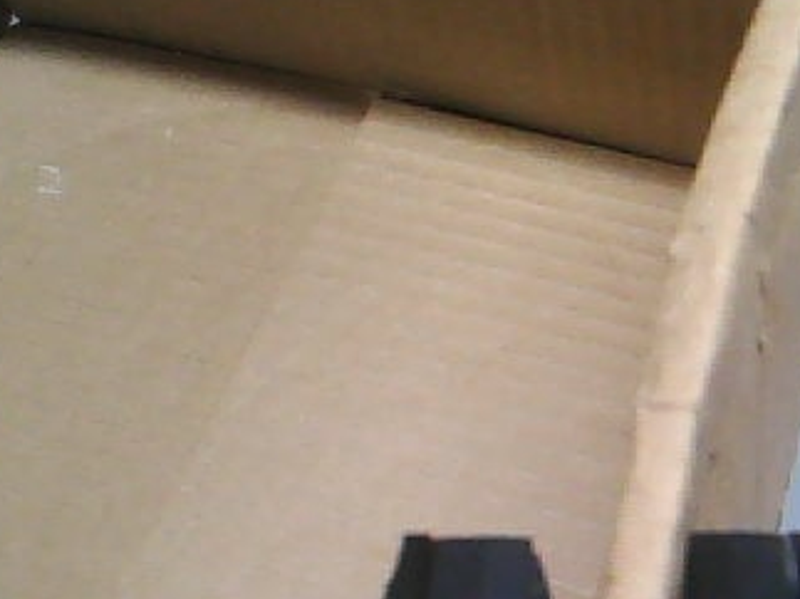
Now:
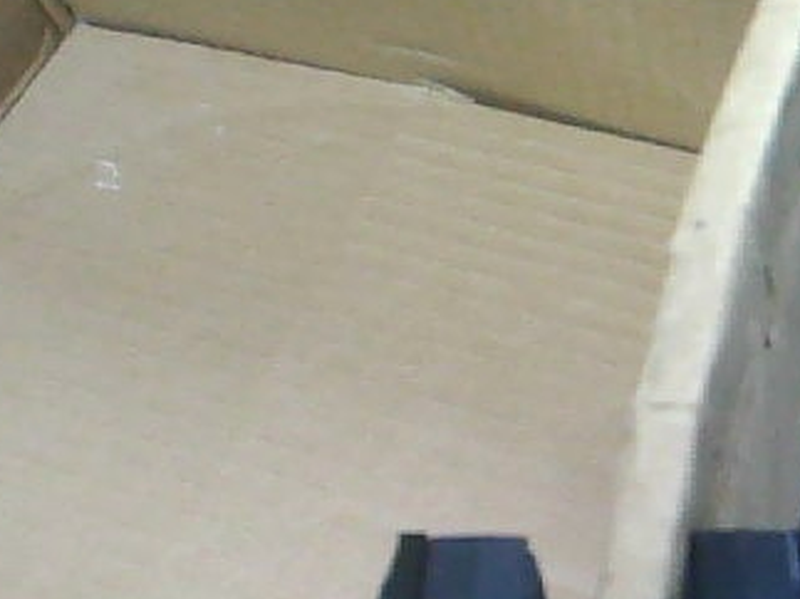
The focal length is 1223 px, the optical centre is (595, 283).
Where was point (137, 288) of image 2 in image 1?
[75, 299]
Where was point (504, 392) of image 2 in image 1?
[468, 408]
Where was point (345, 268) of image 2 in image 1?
[298, 278]
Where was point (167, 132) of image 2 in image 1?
[104, 132]
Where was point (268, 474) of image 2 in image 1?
[221, 497]
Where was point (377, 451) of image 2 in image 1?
[337, 472]
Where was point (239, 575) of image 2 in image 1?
out of view
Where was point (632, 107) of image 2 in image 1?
[597, 111]
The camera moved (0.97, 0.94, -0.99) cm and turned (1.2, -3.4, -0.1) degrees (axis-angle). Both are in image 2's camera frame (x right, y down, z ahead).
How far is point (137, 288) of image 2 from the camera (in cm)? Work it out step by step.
In image 1: (75, 299)
Lens distortion: small
With the camera's turn undone = (75, 299) rotated by (-1.2, 3.4, 0.1) degrees = (158, 323)
Disparity in y = 323 - 288 = 35 px
Pixels from centre = 323 - 283 = 40 px
Depth = (focal length · move down - pixels from centre · move ahead) / disparity = (1223 · 0.94 - 40 · (-0.99)) / 35 = (1149.62 - (-39.6)) / 35 = 1189.22 / 35 = 34.0 cm
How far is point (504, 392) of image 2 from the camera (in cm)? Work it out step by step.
In image 1: (468, 408)
Lens distortion: small
With the camera's turn undone = (468, 408) rotated by (-1.2, 3.4, 0.1) degrees = (541, 433)
Disparity in y = 433 - 392 = 41 px
Pixels from centre = 433 - 283 = 150 px
Depth = (focal length · move down - pixels from centre · move ahead) / disparity = (1223 · 0.94 - 150 · (-0.99)) / 41 = (1149.62 - (-148.5)) / 41 = 1298.12 / 41 = 31.7 cm
